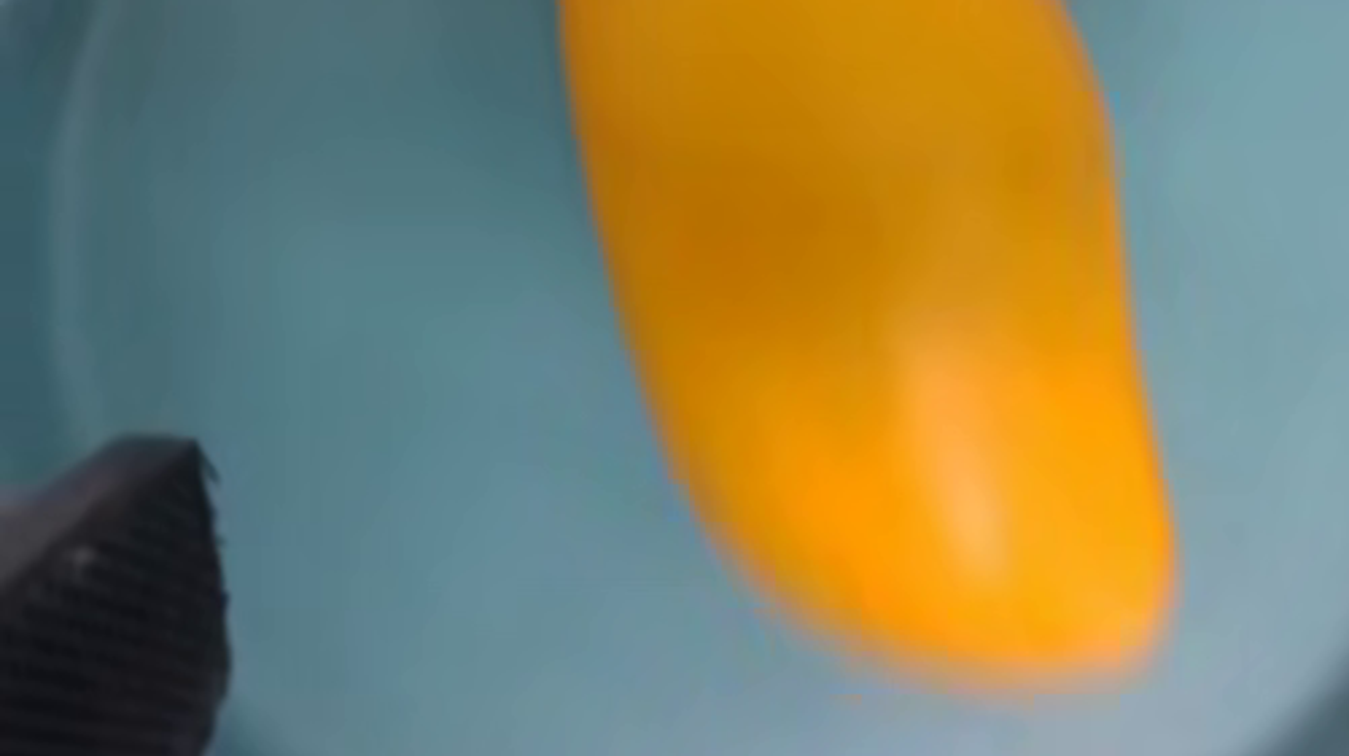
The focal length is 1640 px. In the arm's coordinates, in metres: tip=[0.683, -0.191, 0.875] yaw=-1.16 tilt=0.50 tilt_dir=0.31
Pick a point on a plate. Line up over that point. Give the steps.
Plate: at (1347, 28)
Spot straight below the gripper: (835, 460)
Gap right in the image ~ 0.080 m
Gap up in the image ~ 0.059 m
Image right, in the arm's axes = (cos(yaw), sin(yaw)) = (cos(-1.16), sin(-1.16)) = (0.399, -0.917)
Image up, in the arm's axes = (-sin(yaw), cos(yaw)) = (0.917, 0.399)
Move = gap right * image right + gap up * image up = 0.080 * (0.399, -0.917) + 0.059 * (0.917, 0.399) = (0.086, -0.050) m
Goal = tip + move = (0.683, -0.191) + (0.086, -0.050) = (0.769, -0.241) m
Distance to move = sqrt(0.086**2 + (-0.050)**2) = 0.099 m
Lined up already (within 0.02 m)? 0.099 >= 0.02, so no
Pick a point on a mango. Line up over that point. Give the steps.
Mango: at (857, 235)
Spot straight below the gripper: (835, 460)
Gap right in the image ~ 0.002 m
Gap up in the image ~ 0.025 m
Image right, in the arm's axes = (cos(yaw), sin(yaw)) = (cos(-1.16), sin(-1.16)) = (0.399, -0.917)
Image up, in the arm's axes = (-sin(yaw), cos(yaw)) = (0.917, 0.399)
Move = gap right * image right + gap up * image up = 0.002 * (0.399, -0.917) + 0.025 * (0.917, 0.399) = (0.024, 0.008) m
Goal = tip + move = (0.683, -0.191) + (0.024, 0.008) = (0.707, -0.183) m
Distance to move = sqrt(0.024**2 + 0.008**2) = 0.025 m
Lined up already (within 0.02 m)? 0.025 >= 0.02, so no
